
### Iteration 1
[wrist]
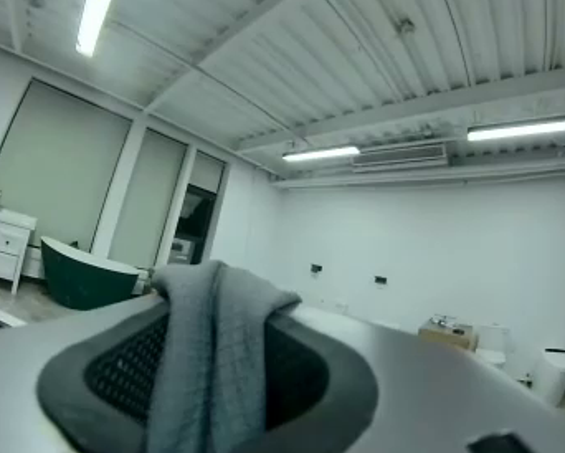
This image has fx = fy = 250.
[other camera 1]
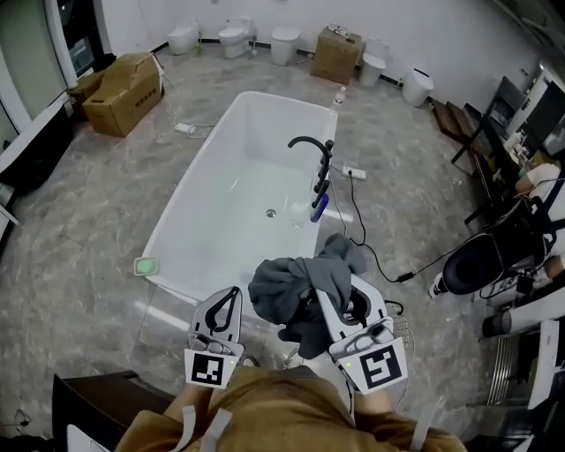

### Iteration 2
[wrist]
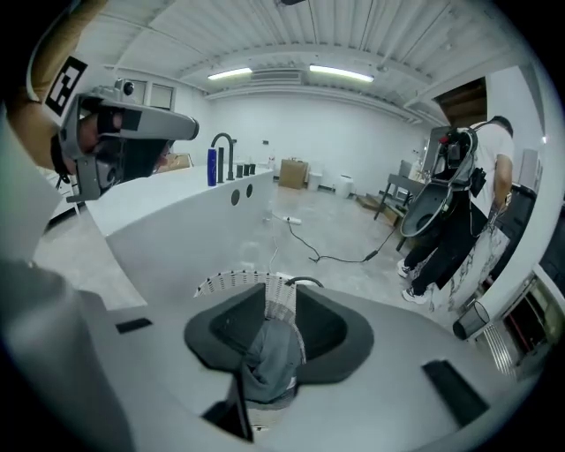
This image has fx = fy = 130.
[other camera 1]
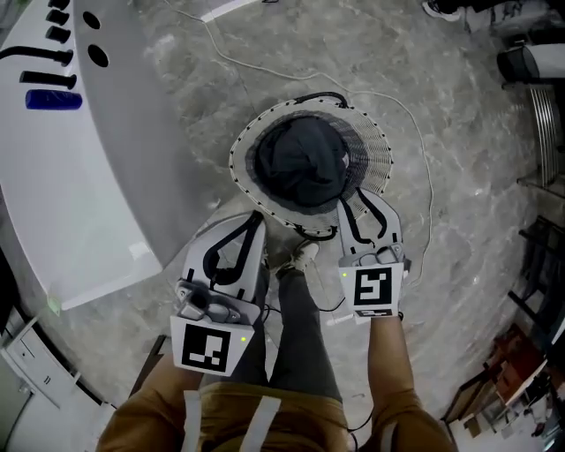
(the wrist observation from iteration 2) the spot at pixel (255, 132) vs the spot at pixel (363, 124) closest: The spot at pixel (363, 124).
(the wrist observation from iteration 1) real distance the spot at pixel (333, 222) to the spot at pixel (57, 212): 4.30 meters.
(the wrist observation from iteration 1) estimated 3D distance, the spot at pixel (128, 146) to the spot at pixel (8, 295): 2.44 meters.
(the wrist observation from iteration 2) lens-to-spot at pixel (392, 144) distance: 2.64 meters.
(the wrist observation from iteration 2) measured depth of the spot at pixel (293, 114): 3.07 meters.
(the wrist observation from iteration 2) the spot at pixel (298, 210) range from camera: 2.06 meters.
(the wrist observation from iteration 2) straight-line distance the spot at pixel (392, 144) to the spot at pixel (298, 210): 3.36 meters.
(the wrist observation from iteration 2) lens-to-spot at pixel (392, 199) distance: 3.01 meters.
